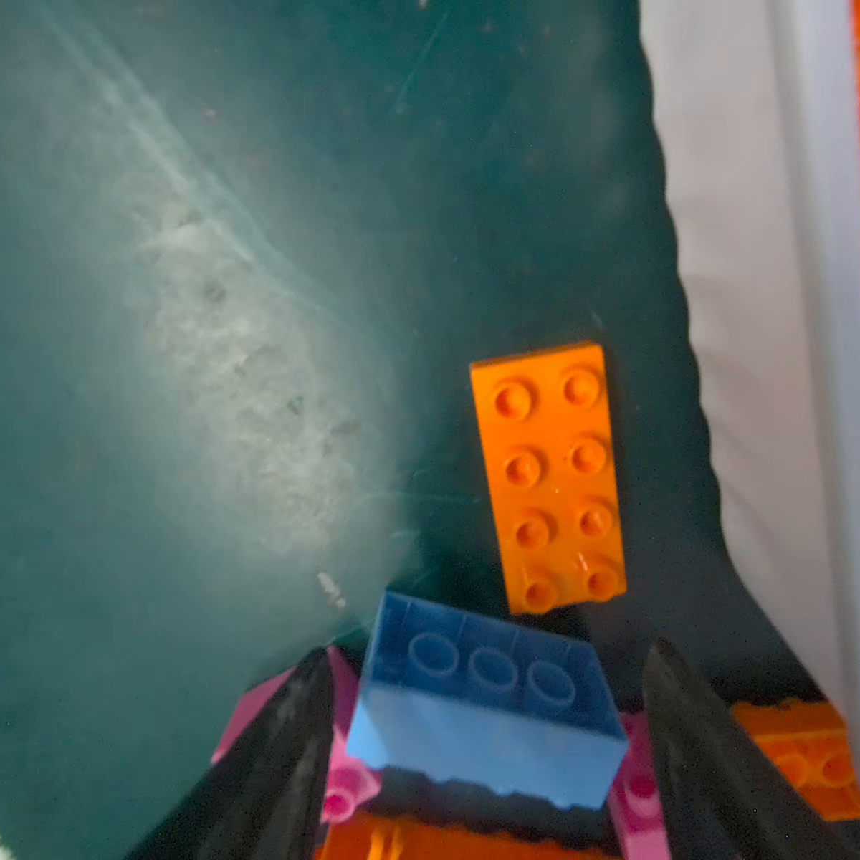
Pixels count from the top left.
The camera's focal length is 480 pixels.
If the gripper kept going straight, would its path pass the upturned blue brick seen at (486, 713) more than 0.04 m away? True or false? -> False
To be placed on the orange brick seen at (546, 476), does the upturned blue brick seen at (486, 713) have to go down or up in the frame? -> up
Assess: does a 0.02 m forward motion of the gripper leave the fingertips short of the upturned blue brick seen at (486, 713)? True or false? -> False
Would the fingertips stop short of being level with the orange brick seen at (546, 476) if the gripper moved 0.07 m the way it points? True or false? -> False
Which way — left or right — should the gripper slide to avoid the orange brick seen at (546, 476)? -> left
